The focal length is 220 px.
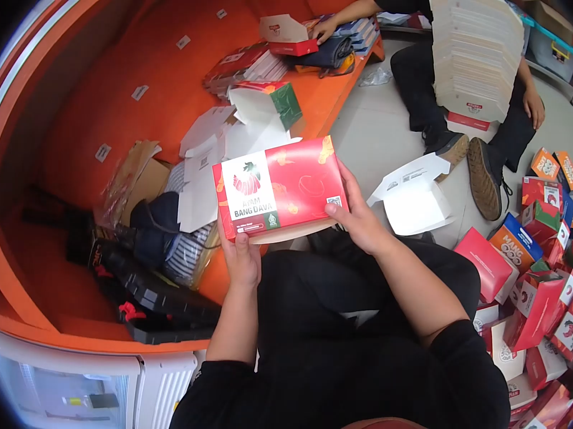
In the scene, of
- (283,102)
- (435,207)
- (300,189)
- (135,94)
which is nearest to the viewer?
(300,189)

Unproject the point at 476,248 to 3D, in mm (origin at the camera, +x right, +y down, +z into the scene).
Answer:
(452, 78, 378)

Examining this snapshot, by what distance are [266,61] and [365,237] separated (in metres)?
0.858

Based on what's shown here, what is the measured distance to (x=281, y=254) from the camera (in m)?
0.507

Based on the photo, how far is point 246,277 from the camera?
1.042ft

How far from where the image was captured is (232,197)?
0.298 meters

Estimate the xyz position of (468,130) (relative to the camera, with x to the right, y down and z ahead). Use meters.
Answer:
(0.627, -0.304, 0.532)

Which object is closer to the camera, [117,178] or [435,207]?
[435,207]

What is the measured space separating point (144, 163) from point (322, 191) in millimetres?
664

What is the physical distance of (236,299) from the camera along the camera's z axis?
0.328 m

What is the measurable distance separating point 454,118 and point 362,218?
731mm

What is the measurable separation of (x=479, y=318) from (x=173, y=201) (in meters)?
0.907

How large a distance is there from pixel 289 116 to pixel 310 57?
0.441 metres

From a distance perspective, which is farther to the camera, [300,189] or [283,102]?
[283,102]

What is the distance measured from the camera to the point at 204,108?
0.935m

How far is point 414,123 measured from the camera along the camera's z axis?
26.90 inches

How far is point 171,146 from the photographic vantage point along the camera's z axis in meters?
0.934

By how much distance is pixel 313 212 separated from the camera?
28.7 centimetres

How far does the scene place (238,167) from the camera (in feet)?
0.971

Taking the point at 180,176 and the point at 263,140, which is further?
the point at 180,176

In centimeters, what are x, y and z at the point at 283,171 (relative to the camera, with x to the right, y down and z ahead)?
(-0.5, -5.7, 28.9)

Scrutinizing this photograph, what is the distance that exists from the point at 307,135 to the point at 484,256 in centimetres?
59.2

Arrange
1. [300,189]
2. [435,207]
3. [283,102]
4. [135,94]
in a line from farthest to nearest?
[135,94] > [435,207] > [283,102] > [300,189]
